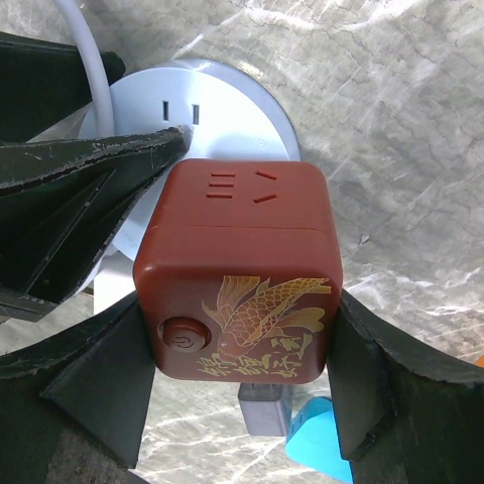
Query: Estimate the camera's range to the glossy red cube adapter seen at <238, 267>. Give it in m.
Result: 0.102 meters
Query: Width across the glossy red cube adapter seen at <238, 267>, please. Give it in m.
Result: 0.054 meters
